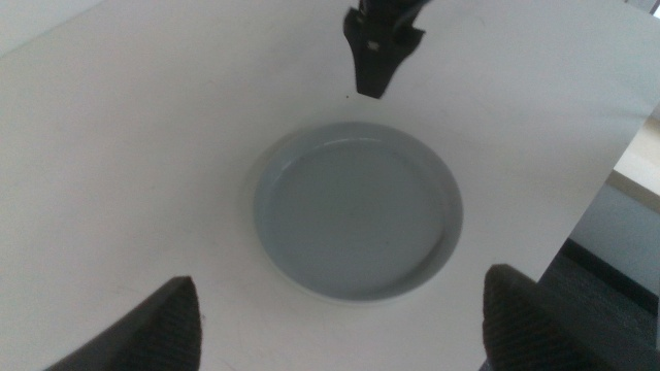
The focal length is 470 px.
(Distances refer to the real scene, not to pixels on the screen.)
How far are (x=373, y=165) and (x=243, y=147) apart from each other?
0.467 ft

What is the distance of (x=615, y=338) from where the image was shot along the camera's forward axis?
81 mm

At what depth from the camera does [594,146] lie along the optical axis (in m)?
0.492

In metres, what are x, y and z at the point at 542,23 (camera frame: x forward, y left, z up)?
(0.620, -0.282, 0.215)

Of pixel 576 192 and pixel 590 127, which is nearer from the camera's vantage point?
pixel 576 192

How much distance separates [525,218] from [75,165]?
44.6 centimetres

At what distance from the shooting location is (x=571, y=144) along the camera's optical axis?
494mm

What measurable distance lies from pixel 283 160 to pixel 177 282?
354 millimetres

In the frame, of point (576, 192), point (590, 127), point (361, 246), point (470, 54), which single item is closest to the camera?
point (361, 246)

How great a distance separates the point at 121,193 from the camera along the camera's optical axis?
45.7cm

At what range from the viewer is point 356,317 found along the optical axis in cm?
38.5

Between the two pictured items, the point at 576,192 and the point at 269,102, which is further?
the point at 269,102

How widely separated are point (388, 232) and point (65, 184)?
31.7 centimetres

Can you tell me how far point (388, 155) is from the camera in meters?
0.482

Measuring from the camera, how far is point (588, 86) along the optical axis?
1.796 ft

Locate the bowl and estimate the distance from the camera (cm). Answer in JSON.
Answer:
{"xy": [358, 210], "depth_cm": 43.9}

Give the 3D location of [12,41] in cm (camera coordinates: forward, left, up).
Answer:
(55.4, 37.6, 17.1)

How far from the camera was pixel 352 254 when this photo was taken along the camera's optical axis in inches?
16.22
